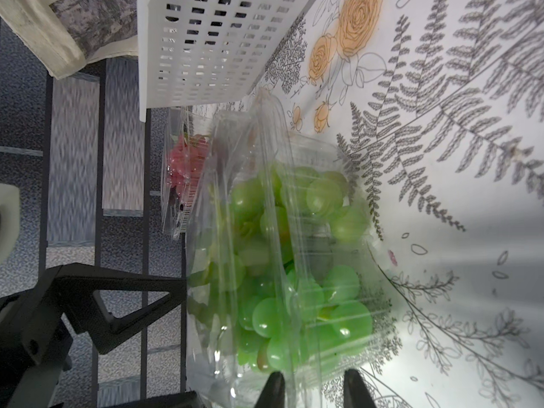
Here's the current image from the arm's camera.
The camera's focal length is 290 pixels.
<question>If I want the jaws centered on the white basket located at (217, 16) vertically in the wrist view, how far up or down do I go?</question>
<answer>118 millimetres up.</answer>
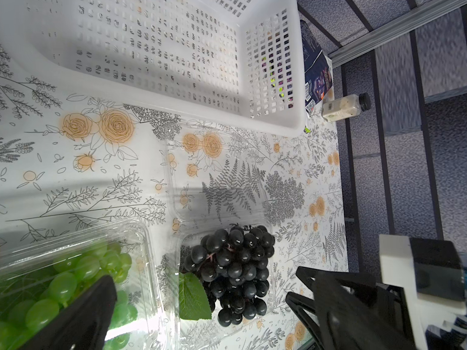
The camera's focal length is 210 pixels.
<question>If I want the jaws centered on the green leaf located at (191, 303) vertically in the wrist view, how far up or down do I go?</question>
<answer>140 millimetres down.</answer>
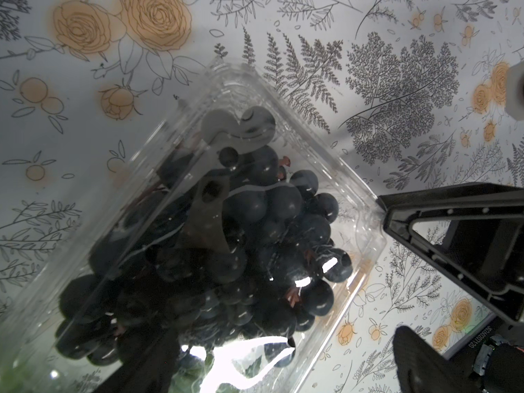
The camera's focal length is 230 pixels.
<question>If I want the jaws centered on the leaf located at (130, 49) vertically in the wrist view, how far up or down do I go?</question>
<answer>104 millimetres up.</answer>
